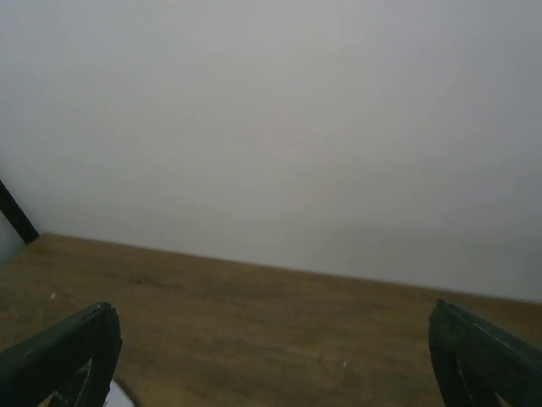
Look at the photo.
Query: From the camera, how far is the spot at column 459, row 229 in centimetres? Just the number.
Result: 49.2
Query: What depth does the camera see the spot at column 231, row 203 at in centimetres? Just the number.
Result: 60.1
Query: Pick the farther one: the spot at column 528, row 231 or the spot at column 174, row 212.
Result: spot at column 174, row 212
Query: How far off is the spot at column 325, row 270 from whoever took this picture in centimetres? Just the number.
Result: 62.9
